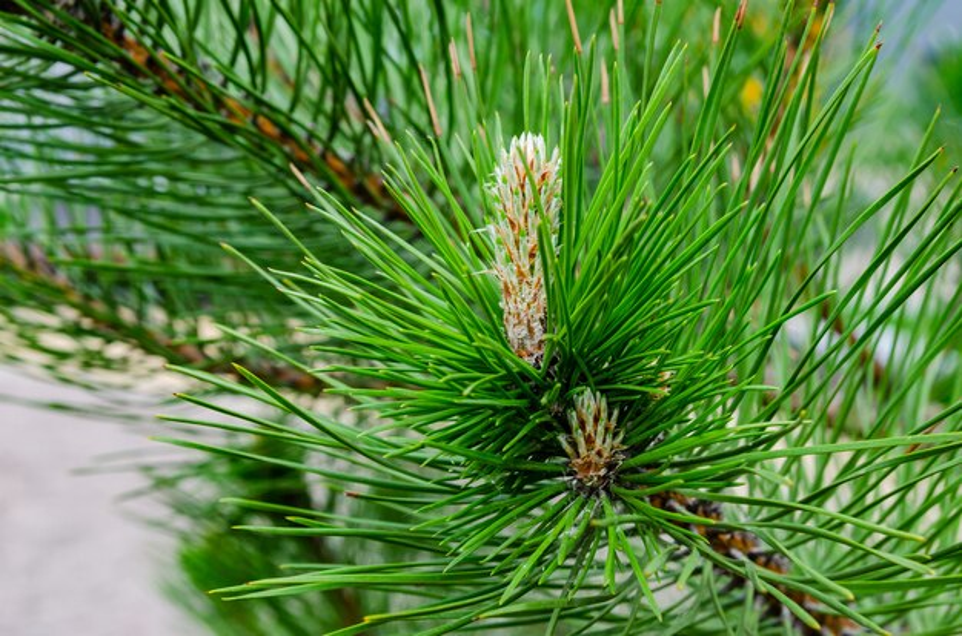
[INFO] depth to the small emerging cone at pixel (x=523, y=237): 40.7 cm
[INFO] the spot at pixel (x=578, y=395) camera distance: 41.7 cm
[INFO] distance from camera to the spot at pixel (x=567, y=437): 42.1 cm
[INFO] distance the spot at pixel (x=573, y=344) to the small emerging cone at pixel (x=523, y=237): 3.2 cm
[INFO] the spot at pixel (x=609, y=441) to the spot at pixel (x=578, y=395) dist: 1.5 cm
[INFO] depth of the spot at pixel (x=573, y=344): 40.6 cm
